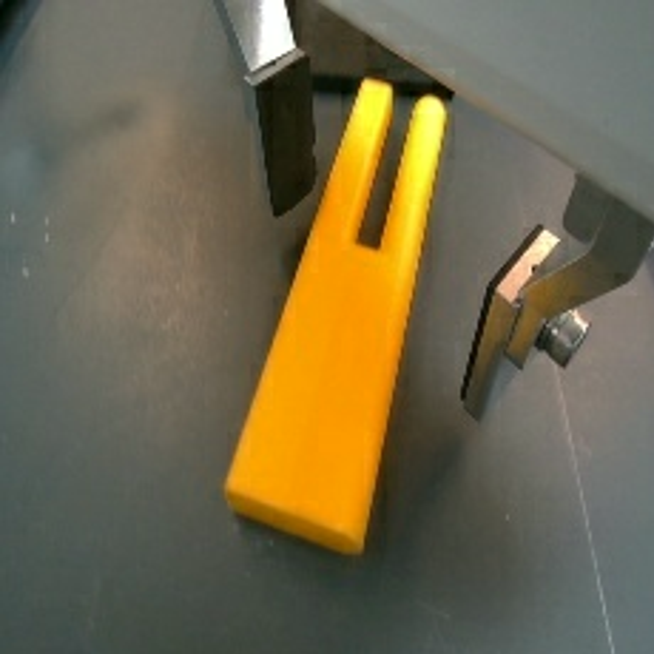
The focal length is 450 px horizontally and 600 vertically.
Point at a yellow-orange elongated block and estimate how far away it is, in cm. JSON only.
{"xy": [308, 450], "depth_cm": 12.5}
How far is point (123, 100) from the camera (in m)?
0.207
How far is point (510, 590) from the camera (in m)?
0.127
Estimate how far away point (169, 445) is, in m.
0.140
